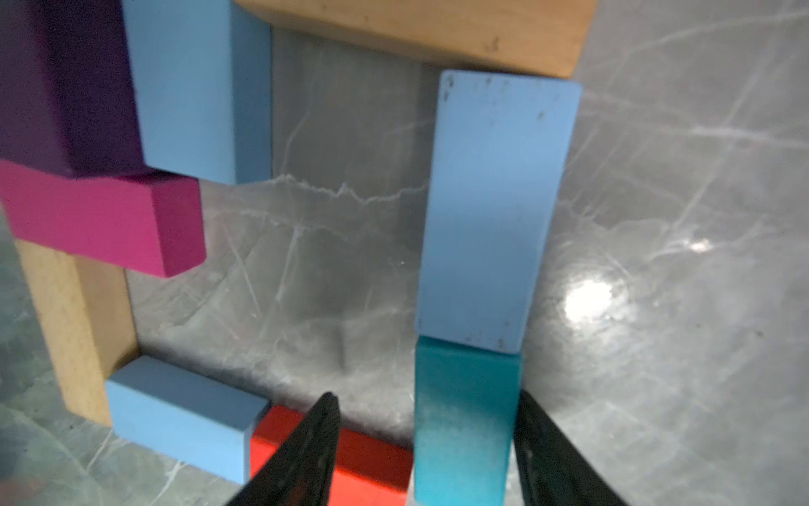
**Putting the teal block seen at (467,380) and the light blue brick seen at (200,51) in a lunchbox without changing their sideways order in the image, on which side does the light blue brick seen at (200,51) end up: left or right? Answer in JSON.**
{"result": "left"}

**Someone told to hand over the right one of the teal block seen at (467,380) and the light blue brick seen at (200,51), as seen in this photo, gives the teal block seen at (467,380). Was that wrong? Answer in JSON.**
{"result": "no"}

